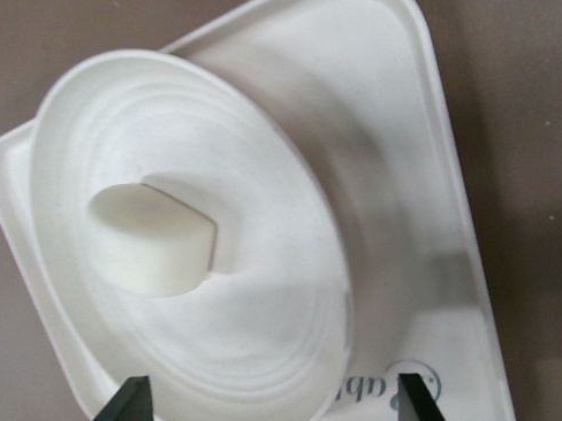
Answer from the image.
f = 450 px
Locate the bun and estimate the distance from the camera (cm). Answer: (151, 238), 20cm
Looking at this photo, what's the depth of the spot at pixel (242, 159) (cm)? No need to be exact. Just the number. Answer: 21
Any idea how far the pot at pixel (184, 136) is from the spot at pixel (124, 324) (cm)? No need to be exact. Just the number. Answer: No pot visible
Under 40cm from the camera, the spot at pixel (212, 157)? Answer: Yes
